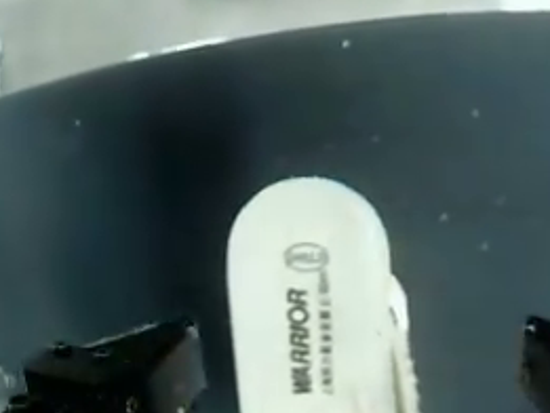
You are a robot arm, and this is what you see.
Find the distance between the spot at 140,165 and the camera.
13.5in
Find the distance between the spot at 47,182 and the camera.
14.8in
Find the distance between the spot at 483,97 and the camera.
10.5in
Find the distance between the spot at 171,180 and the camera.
13.4in
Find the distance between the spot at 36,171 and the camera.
14.8in
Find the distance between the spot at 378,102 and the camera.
11.2in
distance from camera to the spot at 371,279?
6.8in
